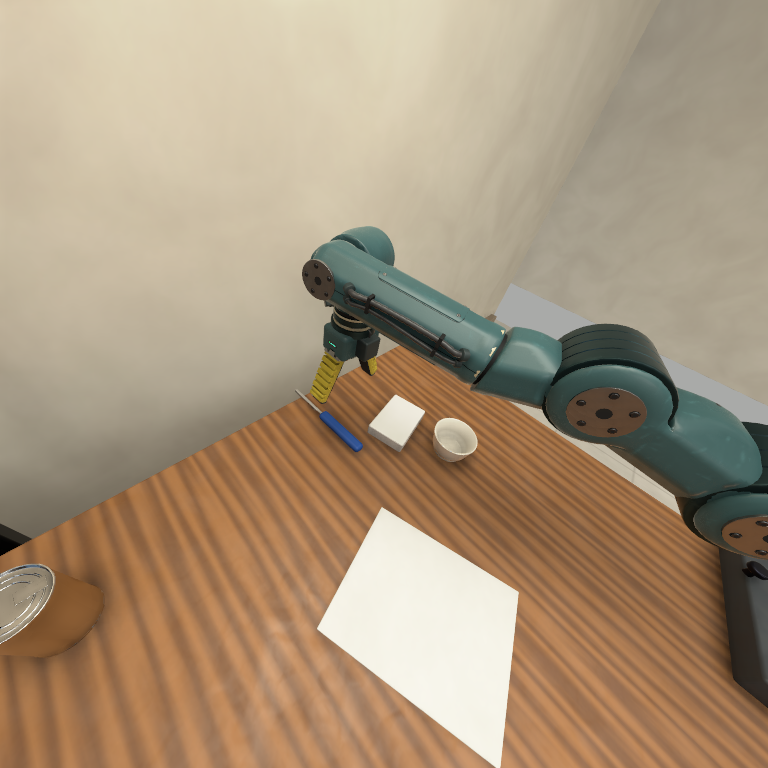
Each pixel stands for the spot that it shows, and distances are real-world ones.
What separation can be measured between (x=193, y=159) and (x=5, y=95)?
8.41 inches

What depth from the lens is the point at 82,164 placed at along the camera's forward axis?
428mm

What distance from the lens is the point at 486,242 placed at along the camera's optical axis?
5.559ft

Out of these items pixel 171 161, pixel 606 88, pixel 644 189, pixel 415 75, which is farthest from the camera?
pixel 644 189

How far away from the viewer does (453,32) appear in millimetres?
748

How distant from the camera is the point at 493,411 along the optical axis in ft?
2.577

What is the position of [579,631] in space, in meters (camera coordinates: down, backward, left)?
(0.404, -0.451, -0.319)

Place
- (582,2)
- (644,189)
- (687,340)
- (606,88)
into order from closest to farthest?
1. (582,2)
2. (606,88)
3. (644,189)
4. (687,340)

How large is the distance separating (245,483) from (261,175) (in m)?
0.654

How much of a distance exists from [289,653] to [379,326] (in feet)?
1.460

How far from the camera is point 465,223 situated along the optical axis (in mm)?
1379

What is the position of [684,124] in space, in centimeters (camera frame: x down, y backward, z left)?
(-227.0, -242.2, -262.9)

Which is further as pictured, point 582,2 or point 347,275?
point 582,2

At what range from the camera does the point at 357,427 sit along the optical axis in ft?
2.146

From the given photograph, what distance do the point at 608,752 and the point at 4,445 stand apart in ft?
3.722

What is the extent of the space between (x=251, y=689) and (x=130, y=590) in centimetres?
21.2

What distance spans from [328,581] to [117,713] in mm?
253

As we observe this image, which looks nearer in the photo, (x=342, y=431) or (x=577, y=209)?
(x=342, y=431)

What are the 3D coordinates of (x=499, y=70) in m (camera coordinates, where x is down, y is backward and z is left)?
(-1.077, -0.951, -0.397)

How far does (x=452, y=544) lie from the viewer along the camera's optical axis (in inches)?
20.03

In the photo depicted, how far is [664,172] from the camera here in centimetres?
260.2

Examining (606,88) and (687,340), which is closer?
(606,88)

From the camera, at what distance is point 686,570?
0.561 metres
